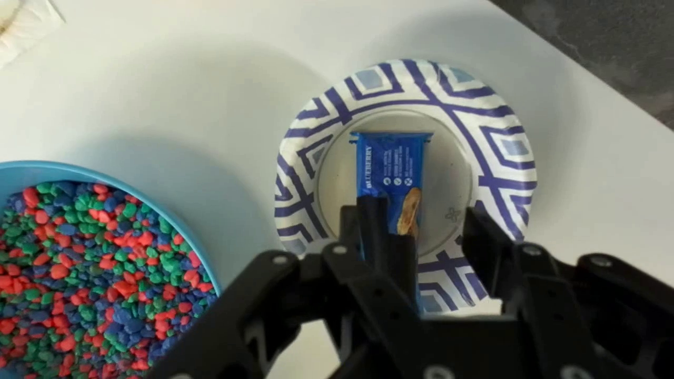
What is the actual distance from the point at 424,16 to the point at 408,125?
0.209 feet

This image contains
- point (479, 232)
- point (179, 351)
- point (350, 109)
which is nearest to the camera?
point (179, 351)

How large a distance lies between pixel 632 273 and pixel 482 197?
12.6cm

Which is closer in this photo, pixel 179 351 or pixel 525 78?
pixel 179 351

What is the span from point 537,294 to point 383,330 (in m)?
0.042

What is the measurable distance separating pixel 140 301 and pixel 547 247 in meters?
0.254

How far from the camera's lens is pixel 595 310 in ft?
0.375

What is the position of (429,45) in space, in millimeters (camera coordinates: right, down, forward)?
(54, -87, 230)

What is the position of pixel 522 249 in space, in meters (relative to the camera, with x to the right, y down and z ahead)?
(0.059, 0.019, 0.124)

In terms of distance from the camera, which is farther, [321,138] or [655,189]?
[655,189]

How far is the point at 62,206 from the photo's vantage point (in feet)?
0.678

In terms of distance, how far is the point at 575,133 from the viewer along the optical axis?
0.240m

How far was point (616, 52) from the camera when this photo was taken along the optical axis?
36.36 inches

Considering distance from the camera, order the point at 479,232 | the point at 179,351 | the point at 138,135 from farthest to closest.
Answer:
the point at 138,135
the point at 479,232
the point at 179,351

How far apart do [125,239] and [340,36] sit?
16.8 centimetres

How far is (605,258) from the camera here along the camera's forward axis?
117mm

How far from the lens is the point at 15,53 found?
9.08 inches

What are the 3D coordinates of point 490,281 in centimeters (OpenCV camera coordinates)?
(5.4, 3.2, 13.8)

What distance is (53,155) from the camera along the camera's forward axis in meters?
0.242

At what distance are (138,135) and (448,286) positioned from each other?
21.2 centimetres

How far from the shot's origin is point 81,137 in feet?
0.786

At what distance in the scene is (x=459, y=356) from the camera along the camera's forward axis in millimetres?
79

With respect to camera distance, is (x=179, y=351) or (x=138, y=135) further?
(x=138, y=135)
